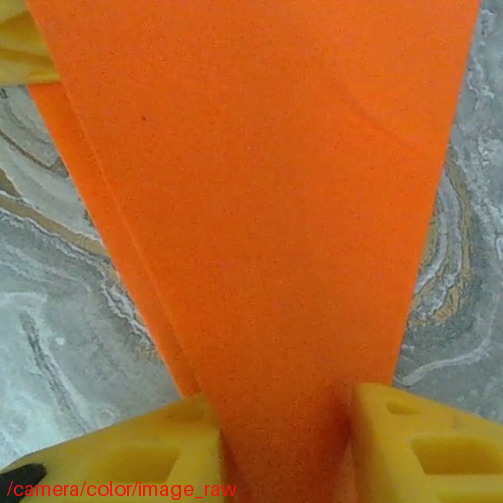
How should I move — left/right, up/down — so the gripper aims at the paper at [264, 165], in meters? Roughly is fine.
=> 0.01 meters to the left, then 0.04 meters up
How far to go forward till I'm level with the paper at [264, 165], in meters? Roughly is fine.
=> 0.02 meters
